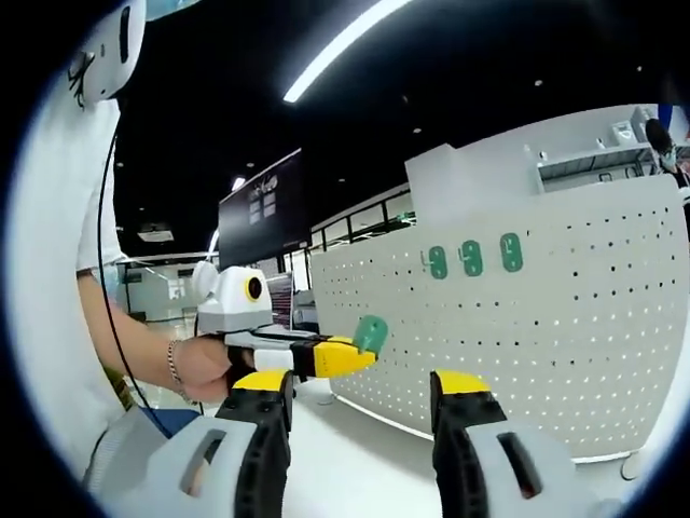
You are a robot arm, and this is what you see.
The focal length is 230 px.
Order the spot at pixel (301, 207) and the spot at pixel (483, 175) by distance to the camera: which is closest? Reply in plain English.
The spot at pixel (301, 207) sits closer.
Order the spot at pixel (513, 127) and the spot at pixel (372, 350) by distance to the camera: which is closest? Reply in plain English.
The spot at pixel (372, 350) sits closer.
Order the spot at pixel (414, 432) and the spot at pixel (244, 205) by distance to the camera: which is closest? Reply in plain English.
The spot at pixel (414, 432) sits closer.
